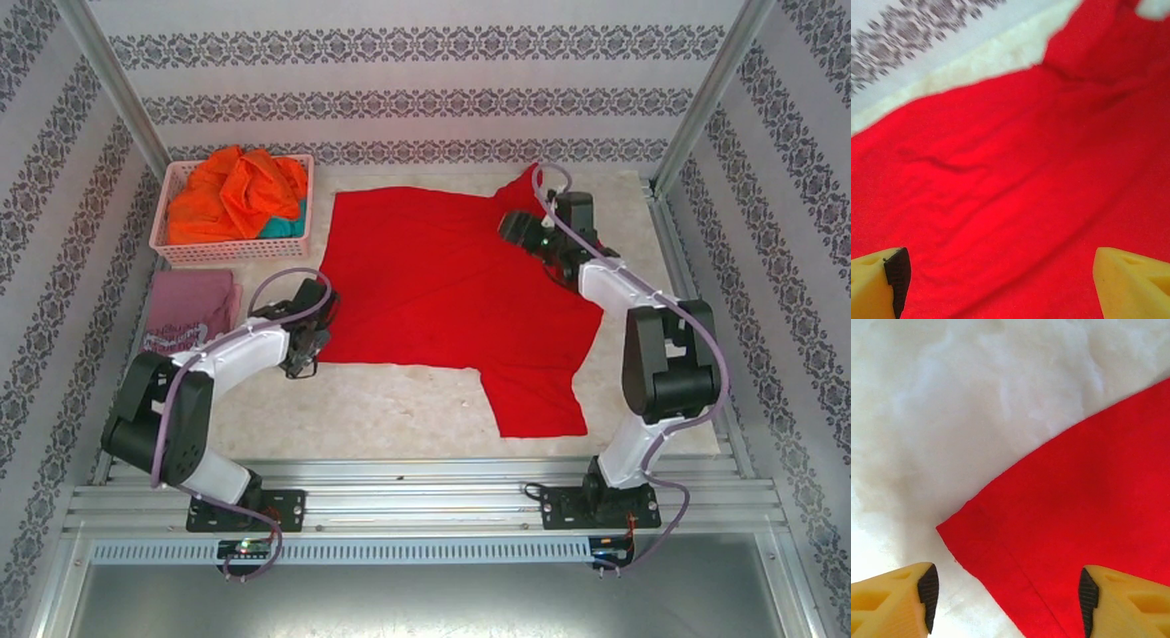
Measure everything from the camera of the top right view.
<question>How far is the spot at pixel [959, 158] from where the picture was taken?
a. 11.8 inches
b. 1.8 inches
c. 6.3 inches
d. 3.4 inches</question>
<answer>a</answer>
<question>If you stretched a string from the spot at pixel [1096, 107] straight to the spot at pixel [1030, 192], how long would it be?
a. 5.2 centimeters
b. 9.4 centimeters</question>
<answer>b</answer>
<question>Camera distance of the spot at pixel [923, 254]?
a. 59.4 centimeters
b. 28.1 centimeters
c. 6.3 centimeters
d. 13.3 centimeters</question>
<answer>b</answer>
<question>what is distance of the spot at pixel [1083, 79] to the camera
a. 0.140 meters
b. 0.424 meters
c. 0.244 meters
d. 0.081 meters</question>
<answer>c</answer>
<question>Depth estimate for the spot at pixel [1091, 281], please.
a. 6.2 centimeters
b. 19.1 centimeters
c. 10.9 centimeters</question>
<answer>b</answer>
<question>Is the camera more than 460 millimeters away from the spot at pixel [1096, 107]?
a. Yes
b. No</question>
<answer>b</answer>
